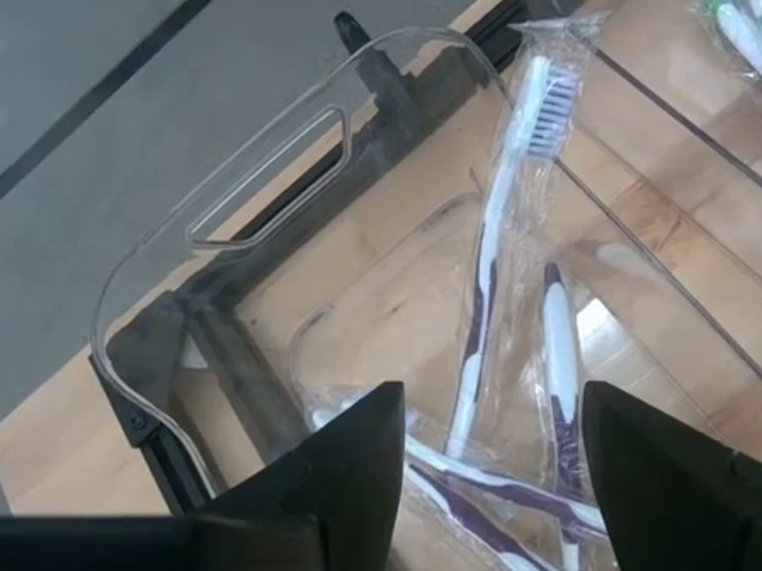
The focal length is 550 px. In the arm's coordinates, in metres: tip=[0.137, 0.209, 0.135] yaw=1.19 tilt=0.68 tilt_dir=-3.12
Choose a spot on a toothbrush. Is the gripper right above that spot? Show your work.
Toothbrush: pixel (548, 85)
Spot straight below the gripper: (577, 436)
Error right in the image ~ 0.009 m (measured parallel to the ground, though from here the point appears left of the landing spot)
Error up in the image ~ 0.099 m
Image right, in the arm's axes = (cos(yaw), sin(yaw)) = (cos(1.19), sin(1.19)) = (0.372, 0.928)
Image up, in the arm's axes = (-sin(yaw), cos(yaw)) = (-0.928, 0.372)
Move = error right * image right + error up * image up = 0.009 * (0.372, 0.928) + 0.099 * (-0.928, 0.372) = (-0.089, 0.045) m
Target = tip + move = (0.137, 0.209) + (-0.089, 0.045) = (0.048, 0.254) m
Length of the move = sqrt((-0.089)**2 + 0.045**2) = 0.100 m
Lined up (within 0.02 m)? 0.100 >= 0.02, so no
